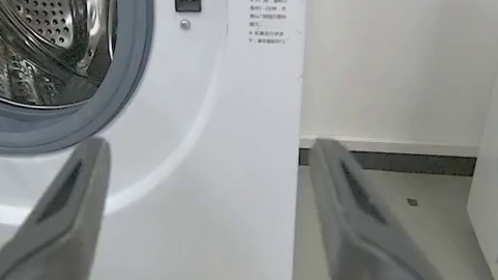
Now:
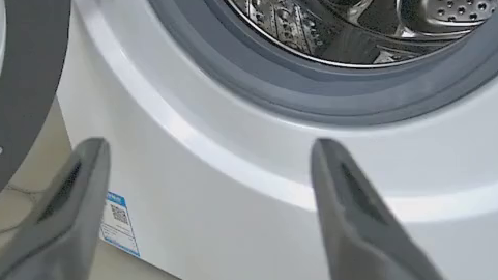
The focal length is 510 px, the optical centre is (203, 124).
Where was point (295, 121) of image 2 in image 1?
[9, 156]
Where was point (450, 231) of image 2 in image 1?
[130, 214]
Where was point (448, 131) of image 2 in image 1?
[113, 141]
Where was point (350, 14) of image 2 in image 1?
[78, 67]
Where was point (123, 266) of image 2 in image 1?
out of view
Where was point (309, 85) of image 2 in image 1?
[22, 126]
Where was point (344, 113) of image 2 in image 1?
[42, 142]
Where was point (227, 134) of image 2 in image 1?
out of view
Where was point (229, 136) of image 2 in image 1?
out of view
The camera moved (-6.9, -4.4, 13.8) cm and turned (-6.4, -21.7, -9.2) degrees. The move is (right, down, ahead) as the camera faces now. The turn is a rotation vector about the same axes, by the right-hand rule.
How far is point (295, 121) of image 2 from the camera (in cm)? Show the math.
Same point in image 1: (9, 156)
Lens distortion: small
With the camera's turn undone = (9, 156) rotated by (6.4, 21.7, 9.2) degrees = (212, 84)
Disparity in x = 212 − 295 = -83 px
Pixels from centre = 212 − 203 = 9 px
Depth = (focal length × move right − pixels from centre × move ahead) ÷ disparity = (510 × (-6.9) − 9 × 13.8) ÷ (-83) = (-3519 − 124.2) ÷ (-83) = -3643.2 ÷ (-83) = 43.9 cm
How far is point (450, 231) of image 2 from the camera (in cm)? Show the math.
Same point in image 1: (130, 214)
Lens distortion: small
With the camera's turn undone = (130, 214) rotated by (6.4, 21.7, 9.2) degrees = (316, 159)
Disparity in x = 316 − 450 = -134 px
Pixels from centre = 316 − 203 = 113 px
Depth = (focal length × move right − pixels from centre × move ahead) ÷ disparity = (510 × (-6.9) − 113 × 13.8) ÷ (-134) = (-3519 − 1559.4) ÷ (-134) = -5078.4 ÷ (-134) = 37.9 cm
